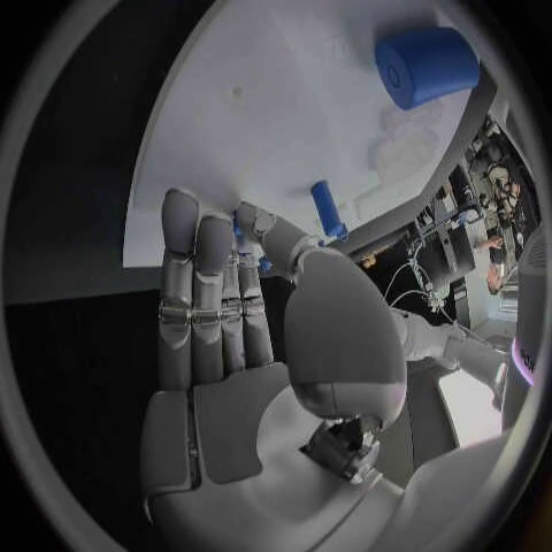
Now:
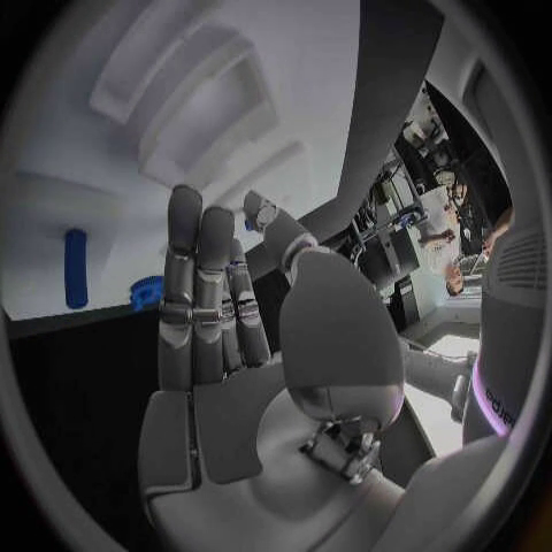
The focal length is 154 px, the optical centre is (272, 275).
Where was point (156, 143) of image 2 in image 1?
[376, 148]
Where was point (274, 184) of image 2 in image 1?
[398, 183]
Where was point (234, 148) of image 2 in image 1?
[396, 162]
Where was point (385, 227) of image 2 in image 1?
[444, 223]
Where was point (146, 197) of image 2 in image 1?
[347, 175]
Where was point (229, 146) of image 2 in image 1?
[395, 160]
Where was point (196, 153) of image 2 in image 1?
[383, 160]
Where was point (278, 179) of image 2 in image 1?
[401, 181]
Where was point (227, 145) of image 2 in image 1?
[395, 159]
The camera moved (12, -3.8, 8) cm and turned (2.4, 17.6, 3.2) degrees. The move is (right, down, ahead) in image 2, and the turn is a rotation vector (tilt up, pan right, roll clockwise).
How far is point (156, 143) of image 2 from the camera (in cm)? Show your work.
Match in image 1: (376, 148)
Lens distortion: too large to triangulate
Depth ~ 5.9 cm
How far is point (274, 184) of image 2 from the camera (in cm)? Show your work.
Match in image 1: (398, 183)
Lens distortion: too large to triangulate
Depth ~ 14.6 cm
